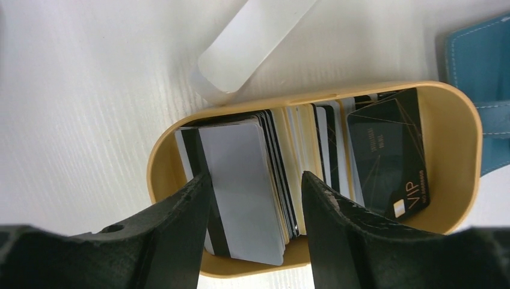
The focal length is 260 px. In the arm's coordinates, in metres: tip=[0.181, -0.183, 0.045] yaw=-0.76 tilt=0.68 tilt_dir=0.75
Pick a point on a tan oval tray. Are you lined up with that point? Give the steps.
Tan oval tray: pixel (457, 138)
Spot straight below the gripper: (255, 177)
Offset right in the image ≈ 0.125 m
Offset up in the image ≈ 0.019 m
Image right, in the arm's axes = (cos(yaw), sin(yaw)) = (cos(-0.76), sin(-0.76)) = (0.725, -0.689)
Image up, in the arm's axes = (-sin(yaw), cos(yaw)) = (0.689, 0.725)
Move = offset right × image right + offset up × image up = 0.125 × (0.725, -0.689) + 0.019 × (0.689, 0.725) = (0.104, -0.072) m
Target = tip + move = (0.181, -0.183) + (0.104, -0.072) = (0.285, -0.255) m
Length of the move = √(0.104² + (-0.072)²) = 0.126 m
Lined up (within 0.02 m)? 0.126 ≥ 0.02, so no
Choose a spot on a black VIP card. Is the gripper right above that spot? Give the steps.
Black VIP card: pixel (385, 157)
Spot straight below the gripper: (255, 177)
Offset right in the image ≈ 0.080 m
Offset up in the image ≈ 0.009 m
Image right, in the arm's axes = (cos(yaw), sin(yaw)) = (cos(-0.76), sin(-0.76)) = (0.725, -0.689)
Image up, in the arm's axes = (-sin(yaw), cos(yaw)) = (0.689, 0.725)
Move = offset right × image right + offset up × image up = 0.080 × (0.725, -0.689) + 0.009 × (0.689, 0.725) = (0.064, -0.049) m
Target = tip + move = (0.181, -0.183) + (0.064, -0.049) = (0.245, -0.232) m
Length of the move = √(0.064² + (-0.049)²) = 0.081 m
Lined up (within 0.02 m)? 0.081 ≥ 0.02, so no
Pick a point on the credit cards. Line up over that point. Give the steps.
Credit cards: pixel (240, 180)
Spot straight below the gripper: (255, 177)
Offset right in the image ≈ -0.008 m
Offset up in the image ≈ 0.000 m
Image right, in the arm's axes = (cos(yaw), sin(yaw)) = (cos(-0.76), sin(-0.76)) = (0.725, -0.689)
Image up, in the arm's axes = (-sin(yaw), cos(yaw)) = (0.689, 0.725)
Move = offset right × image right + offset up × image up = -0.008 × (0.725, -0.689) + 0.000 × (0.689, 0.725) = (-0.006, 0.006) m
Target = tip + move = (0.181, -0.183) + (-0.006, 0.006) = (0.175, -0.177) m
Length of the move = √((-0.006)² + 0.006²) = 0.008 m
Lined up before the move (within 0.02 m)? 0.008 < 0.02, so yes
